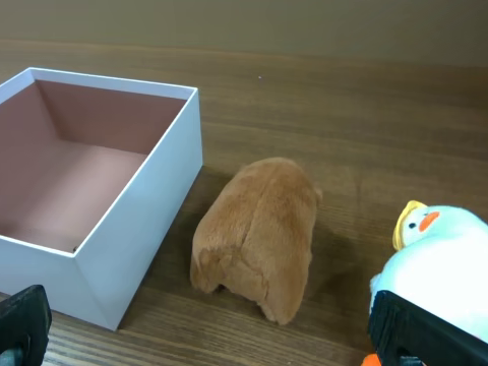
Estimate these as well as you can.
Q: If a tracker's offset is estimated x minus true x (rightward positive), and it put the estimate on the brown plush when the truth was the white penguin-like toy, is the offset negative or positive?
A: Negative.
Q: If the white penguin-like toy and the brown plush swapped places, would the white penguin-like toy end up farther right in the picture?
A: No.
